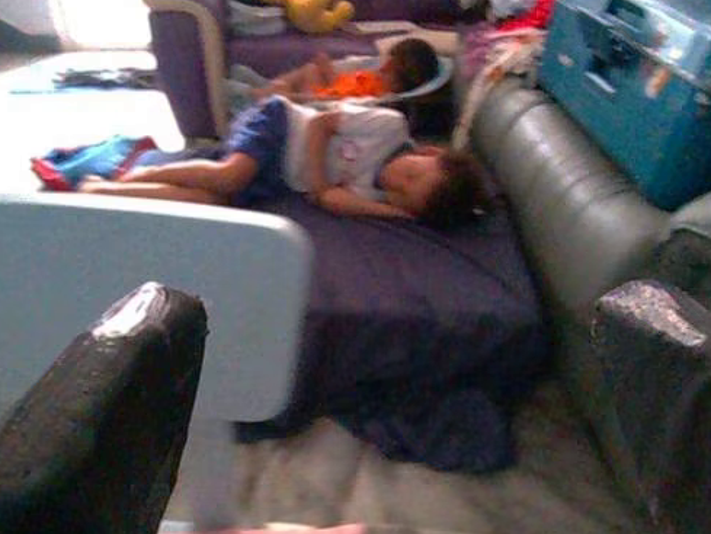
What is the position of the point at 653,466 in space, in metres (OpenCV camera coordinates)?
(0.042, 0.028, 0.083)

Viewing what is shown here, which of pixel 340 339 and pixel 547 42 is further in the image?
pixel 547 42

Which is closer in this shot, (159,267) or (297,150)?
(159,267)

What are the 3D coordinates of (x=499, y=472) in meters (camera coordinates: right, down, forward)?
(0.229, 0.327, 0.936)

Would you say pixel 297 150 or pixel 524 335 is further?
pixel 297 150

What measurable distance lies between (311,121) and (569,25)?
499 millimetres

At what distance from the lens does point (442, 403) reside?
0.975 m

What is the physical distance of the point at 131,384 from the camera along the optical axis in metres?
0.070

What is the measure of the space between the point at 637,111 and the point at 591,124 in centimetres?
13.4

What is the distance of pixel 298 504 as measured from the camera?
89.1 centimetres

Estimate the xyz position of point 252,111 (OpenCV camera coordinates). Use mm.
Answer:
(-204, -308, 1168)

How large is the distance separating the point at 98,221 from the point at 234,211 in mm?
99

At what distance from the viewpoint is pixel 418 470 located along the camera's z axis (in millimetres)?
939

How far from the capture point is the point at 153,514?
8.1 centimetres

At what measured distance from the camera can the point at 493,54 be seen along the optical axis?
1.306 metres

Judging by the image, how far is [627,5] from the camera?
88.1 centimetres

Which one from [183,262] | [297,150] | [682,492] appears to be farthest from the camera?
[297,150]

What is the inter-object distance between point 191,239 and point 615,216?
627 mm

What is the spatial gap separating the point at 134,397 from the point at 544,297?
0.973 metres

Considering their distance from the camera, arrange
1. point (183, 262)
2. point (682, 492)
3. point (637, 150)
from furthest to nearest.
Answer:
1. point (637, 150)
2. point (183, 262)
3. point (682, 492)

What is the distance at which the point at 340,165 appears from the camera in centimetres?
113.8

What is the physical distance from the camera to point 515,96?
3.881ft

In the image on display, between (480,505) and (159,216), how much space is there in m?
0.699
